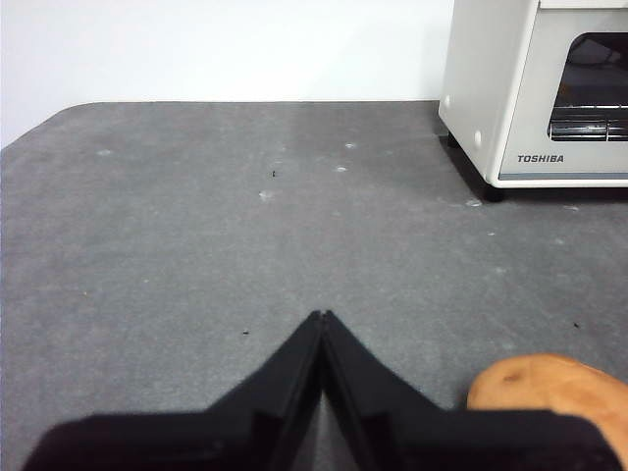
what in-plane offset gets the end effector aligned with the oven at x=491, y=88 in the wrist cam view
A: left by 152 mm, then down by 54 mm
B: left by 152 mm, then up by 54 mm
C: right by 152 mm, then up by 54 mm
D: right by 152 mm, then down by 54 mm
C

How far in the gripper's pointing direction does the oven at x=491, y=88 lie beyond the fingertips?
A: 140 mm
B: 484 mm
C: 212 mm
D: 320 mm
D

